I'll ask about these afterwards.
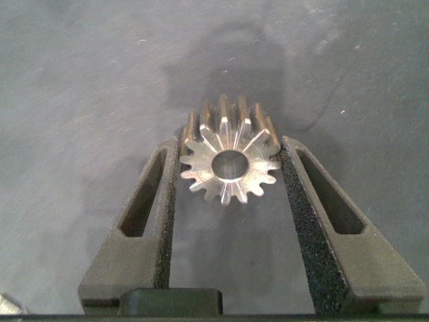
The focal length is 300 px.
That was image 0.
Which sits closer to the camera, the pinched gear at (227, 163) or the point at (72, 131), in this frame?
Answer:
pinched gear at (227, 163)
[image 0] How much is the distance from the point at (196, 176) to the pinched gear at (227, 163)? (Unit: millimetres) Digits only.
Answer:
14
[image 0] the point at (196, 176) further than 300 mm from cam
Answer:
no
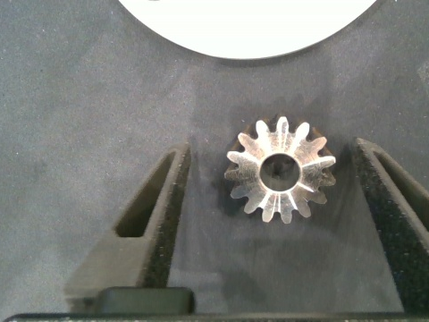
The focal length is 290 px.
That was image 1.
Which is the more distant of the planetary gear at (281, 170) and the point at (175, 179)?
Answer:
planetary gear at (281, 170)
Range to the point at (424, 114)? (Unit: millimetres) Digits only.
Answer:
114
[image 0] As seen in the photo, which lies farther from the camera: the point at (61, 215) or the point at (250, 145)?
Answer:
point at (61, 215)
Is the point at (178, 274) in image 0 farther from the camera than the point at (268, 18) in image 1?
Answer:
yes
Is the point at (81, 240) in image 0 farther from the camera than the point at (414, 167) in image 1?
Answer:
yes
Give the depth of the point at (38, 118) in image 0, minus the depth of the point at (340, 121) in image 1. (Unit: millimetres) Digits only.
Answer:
41
